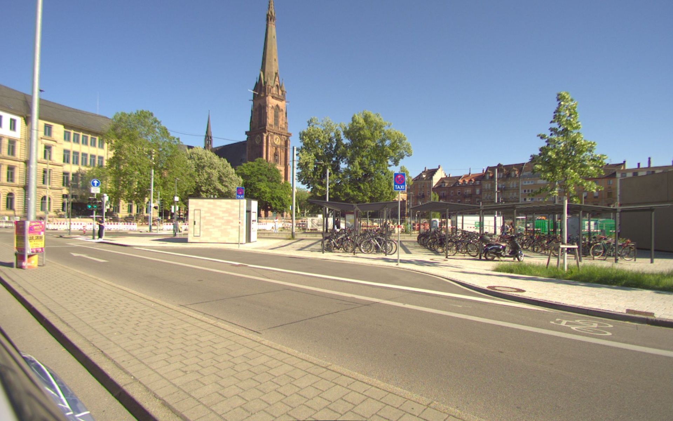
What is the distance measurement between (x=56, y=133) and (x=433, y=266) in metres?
79.3

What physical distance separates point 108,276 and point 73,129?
257 ft

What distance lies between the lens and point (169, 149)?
6266cm

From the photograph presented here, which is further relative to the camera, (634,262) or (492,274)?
(634,262)

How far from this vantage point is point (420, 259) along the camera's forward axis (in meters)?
15.6

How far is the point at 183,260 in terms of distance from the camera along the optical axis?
1376 cm

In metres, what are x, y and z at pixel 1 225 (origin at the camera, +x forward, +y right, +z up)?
(51.27, -48.41, -2.29)

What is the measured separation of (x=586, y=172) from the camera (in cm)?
1107

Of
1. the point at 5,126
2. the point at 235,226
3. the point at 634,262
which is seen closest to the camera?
the point at 634,262

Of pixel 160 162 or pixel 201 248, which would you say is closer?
pixel 201 248

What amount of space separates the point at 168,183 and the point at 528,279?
211 feet

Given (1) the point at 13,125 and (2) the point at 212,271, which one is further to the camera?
(1) the point at 13,125

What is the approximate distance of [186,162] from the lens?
65.8m

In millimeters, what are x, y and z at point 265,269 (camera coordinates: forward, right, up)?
(11224, -2122, -1891)

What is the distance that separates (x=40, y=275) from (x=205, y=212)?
14.2 metres

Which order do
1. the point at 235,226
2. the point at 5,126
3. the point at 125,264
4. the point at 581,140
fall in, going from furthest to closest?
the point at 5,126 > the point at 235,226 > the point at 125,264 > the point at 581,140

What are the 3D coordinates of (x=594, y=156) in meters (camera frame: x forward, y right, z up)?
(10.66, 8.03, 1.55)

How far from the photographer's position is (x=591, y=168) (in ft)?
35.5

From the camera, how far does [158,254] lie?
16235mm

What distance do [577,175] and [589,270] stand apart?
288 cm

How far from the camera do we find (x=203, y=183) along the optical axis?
230ft

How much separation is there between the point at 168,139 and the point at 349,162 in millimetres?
34221

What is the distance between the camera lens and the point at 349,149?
68.7 meters
